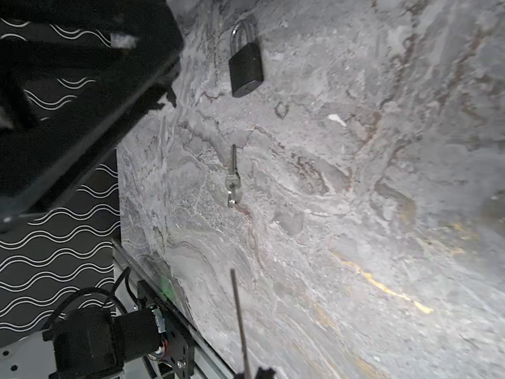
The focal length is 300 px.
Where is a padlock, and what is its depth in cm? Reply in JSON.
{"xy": [246, 61], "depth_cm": 23.0}
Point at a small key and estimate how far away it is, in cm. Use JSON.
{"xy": [234, 182], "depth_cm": 27.6}
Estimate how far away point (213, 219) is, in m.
0.315
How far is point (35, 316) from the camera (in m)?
0.617
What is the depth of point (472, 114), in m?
0.129
